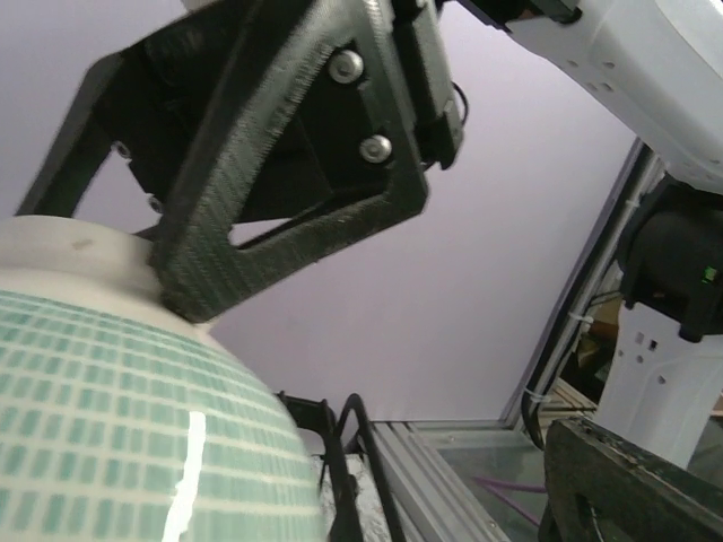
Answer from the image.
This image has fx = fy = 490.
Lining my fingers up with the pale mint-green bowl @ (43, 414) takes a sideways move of 1.1 inches left.
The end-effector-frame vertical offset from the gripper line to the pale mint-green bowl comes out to 1.4 inches up.
